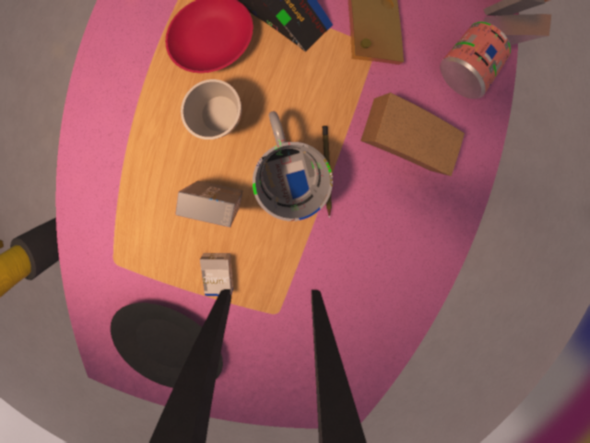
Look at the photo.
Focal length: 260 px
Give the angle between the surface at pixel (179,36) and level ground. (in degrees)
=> 39 degrees
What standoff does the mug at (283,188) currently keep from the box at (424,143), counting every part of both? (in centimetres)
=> 6cm
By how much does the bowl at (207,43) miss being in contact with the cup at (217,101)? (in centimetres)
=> 2cm
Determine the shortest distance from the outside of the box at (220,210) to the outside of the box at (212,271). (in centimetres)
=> 6cm
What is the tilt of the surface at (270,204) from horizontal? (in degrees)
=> 85 degrees
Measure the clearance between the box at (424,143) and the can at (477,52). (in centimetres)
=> 6cm
